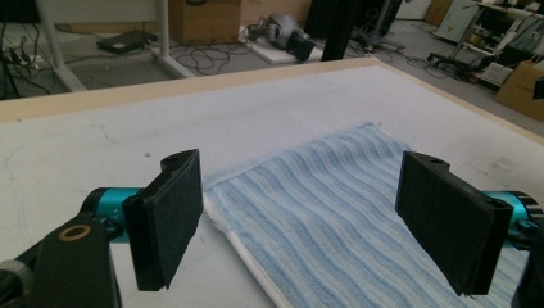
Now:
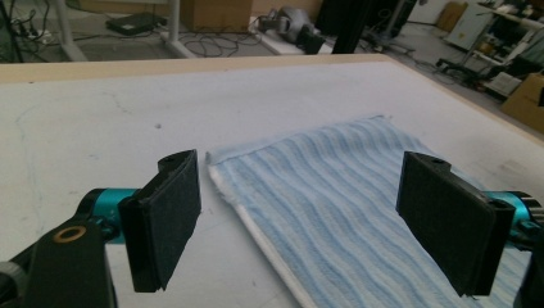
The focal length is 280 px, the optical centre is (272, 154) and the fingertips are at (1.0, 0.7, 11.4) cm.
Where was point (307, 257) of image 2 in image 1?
[300, 280]
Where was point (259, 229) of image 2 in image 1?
[250, 255]
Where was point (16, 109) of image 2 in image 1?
[4, 150]
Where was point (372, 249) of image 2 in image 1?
[365, 265]
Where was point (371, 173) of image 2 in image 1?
[362, 185]
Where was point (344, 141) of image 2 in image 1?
[333, 154]
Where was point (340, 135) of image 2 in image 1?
[329, 148]
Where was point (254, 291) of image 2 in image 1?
out of view
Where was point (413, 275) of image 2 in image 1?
[408, 289]
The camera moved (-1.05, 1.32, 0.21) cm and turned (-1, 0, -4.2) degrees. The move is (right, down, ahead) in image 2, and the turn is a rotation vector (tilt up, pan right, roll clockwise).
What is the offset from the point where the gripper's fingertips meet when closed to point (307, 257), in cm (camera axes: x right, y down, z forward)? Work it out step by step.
In image 1: (300, 280)
Lens distortion: small
Without the rotation = (300, 280) rotated by (1, 0, 4.2) degrees = (291, 276)
Shift in y = 276 - 257 = 19 px
Pixels from centre = 276 - 154 = 122 px
Depth = (focal length * move down - pixels from centre * move ahead) / shift = (280 * 1.32 - 122 * 0.21) / 19 = (369.6 - 25.62) / 19 = 343.98 / 19 = 18.1 cm
Right of the camera = (x - centre x) * depth / focal length = (307 - 272) * 18.1 / 280 = 2.3 cm
Down from the camera = (y - centre y) * depth / focal length = (257 - 154) * 18.1 / 280 = 6.7 cm
Offset = (right, down, depth) - fingertips = (2.3, 6.7, 18.1) - (1.0, 0.7, 11.4) = (1.3, 6.0, 6.7) cm
Would closing now pinch that exact spot? no
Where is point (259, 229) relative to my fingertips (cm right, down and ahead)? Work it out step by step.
In image 1: (250, 255)
Lens distortion: small
Without the rotation = (250, 255) rotated by (1, 0, 4.2) degrees = (243, 248)
Shift in y = 248 - 229 = 19 px
Pixels from centre = 248 - 154 = 94 px
Depth = (focal length * move down - pixels from centre * move ahead) / shift = (280 * 1.32 - 94 * 0.21) / 19 = (369.6 - 19.74) / 19 = 349.86 / 19 = 18.4 cm
Right of the camera = (x - centre x) * depth / focal length = (259 - 272) * 18.4 / 280 = -0.9 cm
Down from the camera = (y - centre y) * depth / focal length = (229 - 154) * 18.4 / 280 = 4.9 cm
Offset = (right, down, depth) - fingertips = (-0.9, 4.9, 18.4) - (1.0, 0.7, 11.4) = (-1.9, 4.2, 7.0) cm
Would closing now pinch that exact spot? no
